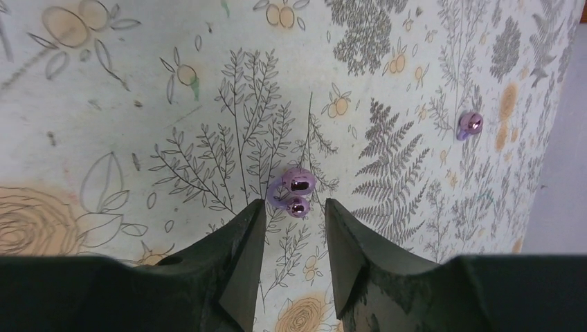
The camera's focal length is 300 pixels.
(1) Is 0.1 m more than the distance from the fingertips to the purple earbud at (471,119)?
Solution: No.
